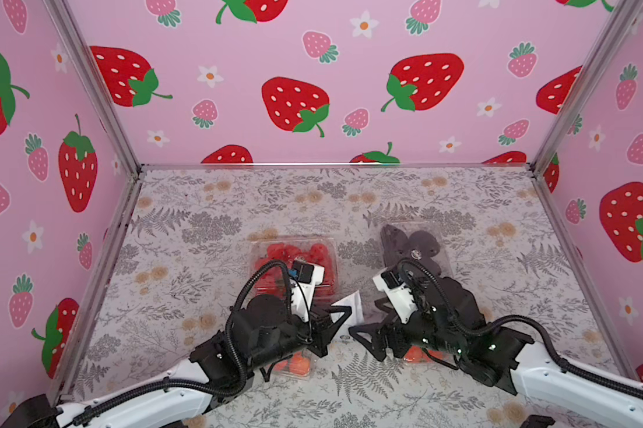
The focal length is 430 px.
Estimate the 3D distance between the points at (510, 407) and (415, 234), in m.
0.408
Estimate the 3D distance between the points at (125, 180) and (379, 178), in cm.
74.7
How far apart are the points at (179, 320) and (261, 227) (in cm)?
30.3
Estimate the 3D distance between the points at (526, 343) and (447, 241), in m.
0.496
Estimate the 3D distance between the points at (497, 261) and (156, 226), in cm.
86.4
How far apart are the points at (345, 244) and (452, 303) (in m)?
0.477
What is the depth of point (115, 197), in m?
1.215
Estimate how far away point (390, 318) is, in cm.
71.2
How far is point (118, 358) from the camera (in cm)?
89.1
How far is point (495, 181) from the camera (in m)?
1.212
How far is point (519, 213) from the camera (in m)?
1.141
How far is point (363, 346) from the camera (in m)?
0.745
